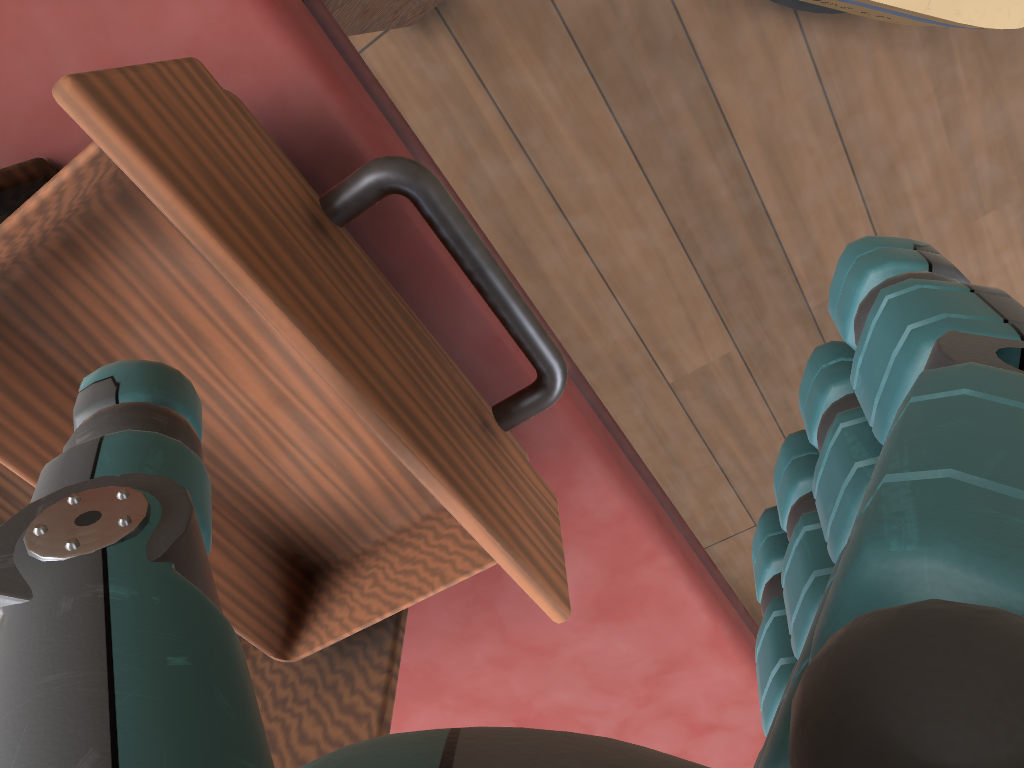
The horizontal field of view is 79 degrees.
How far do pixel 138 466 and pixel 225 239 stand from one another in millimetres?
63

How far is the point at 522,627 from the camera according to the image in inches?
16.64

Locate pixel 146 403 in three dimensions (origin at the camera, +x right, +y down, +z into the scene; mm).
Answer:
(-87, 5, 148)

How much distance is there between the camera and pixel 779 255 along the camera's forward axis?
1.065m

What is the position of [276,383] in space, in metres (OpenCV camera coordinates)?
(-0.109, 0.000, 0.288)

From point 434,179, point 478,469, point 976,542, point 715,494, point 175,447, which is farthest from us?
point 715,494

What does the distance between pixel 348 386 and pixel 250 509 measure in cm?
18.7

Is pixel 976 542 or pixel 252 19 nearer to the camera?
pixel 976 542

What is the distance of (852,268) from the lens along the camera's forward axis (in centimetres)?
14.3

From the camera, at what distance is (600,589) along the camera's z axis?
405mm

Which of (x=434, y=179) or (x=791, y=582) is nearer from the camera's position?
(x=791, y=582)

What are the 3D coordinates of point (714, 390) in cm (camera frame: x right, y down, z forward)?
(39.1, 1.3, 120.2)

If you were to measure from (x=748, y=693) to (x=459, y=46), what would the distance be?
87.3 centimetres

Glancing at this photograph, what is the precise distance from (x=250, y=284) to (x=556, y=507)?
168mm

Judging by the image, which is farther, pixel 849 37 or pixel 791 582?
pixel 849 37

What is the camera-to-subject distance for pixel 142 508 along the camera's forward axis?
0.357 feet

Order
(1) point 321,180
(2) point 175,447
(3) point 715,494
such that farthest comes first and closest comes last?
(3) point 715,494 > (1) point 321,180 > (2) point 175,447

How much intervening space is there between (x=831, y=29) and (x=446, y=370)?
3.125 feet

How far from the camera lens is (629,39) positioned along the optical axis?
89.4cm

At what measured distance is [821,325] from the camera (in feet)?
3.724

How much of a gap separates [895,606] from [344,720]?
28.4cm

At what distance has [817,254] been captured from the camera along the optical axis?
3.496 ft

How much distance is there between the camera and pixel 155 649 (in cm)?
8.7
